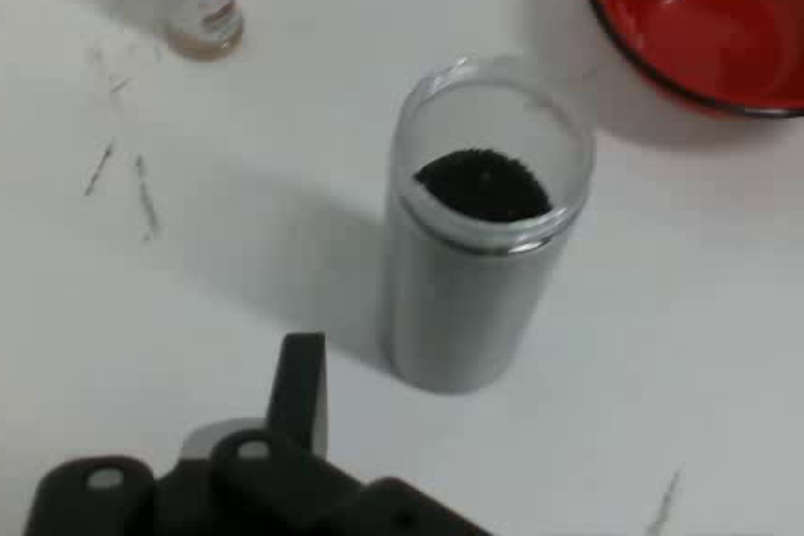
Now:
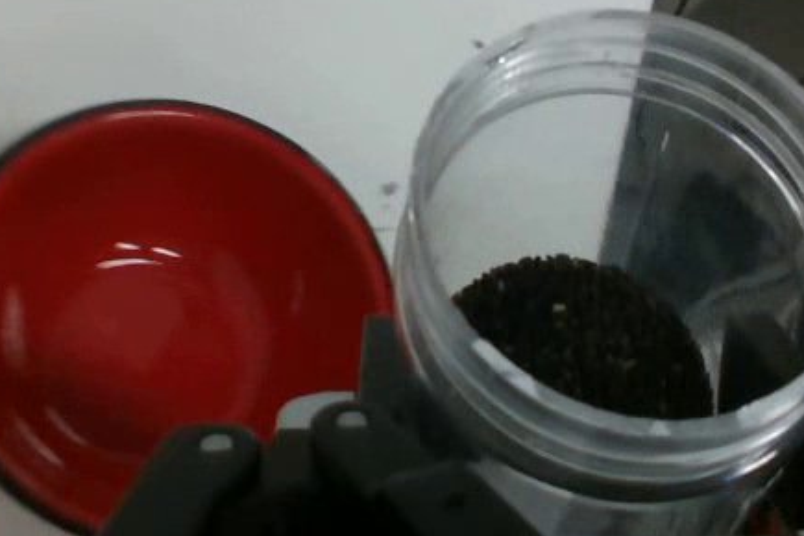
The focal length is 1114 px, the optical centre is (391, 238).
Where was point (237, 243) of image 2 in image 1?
out of view
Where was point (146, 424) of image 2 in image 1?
[713, 83]
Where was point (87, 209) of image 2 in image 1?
out of view
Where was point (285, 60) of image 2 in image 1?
out of view
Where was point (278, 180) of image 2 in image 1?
out of view
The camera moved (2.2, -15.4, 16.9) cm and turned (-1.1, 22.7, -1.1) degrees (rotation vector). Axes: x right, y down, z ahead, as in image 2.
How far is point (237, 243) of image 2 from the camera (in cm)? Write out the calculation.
Same point in image 1: out of view, so can't triangulate
Depth ≈ 42.7 cm
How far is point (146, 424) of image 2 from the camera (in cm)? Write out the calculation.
Same point in image 1: (713, 83)
Lens distortion: small
Without the rotation = (713, 83) rotated by (1.1, -22.7, 1.1) degrees = (266, 68)
Parallax in y = 68 − 424 = -356 px
Pixels from centre = 68 − 238 = -170 px
Depth = (focal length × move down − pixels from centre × move ahead) / parallax = (1114 × (-15.4) − (-170) × 16.9) / (-356) = (-17155.6 − (-2873)) / (-356) = -14282.6 / (-356) = 40.1 cm
